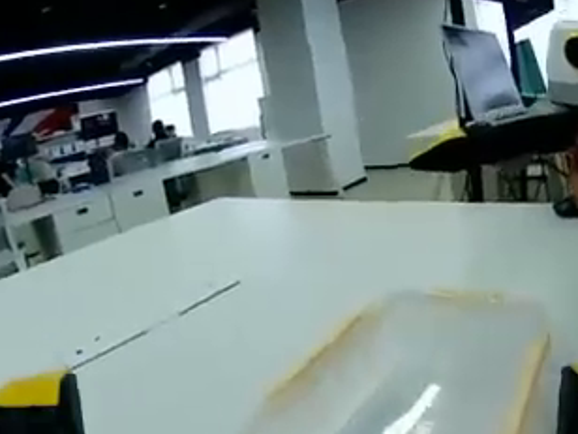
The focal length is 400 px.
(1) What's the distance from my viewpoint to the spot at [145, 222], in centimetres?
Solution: About 241.6 cm.
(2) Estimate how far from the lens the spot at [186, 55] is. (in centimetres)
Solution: About 575.6 cm from the camera.
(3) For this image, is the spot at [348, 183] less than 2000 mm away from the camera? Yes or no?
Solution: No.
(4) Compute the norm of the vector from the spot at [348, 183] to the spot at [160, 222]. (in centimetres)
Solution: About 345.1 cm, straight-line.
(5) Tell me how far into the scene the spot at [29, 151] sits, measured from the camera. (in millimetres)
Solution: 4626 mm.
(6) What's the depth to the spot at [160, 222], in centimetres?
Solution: Estimated at 112.0 cm.
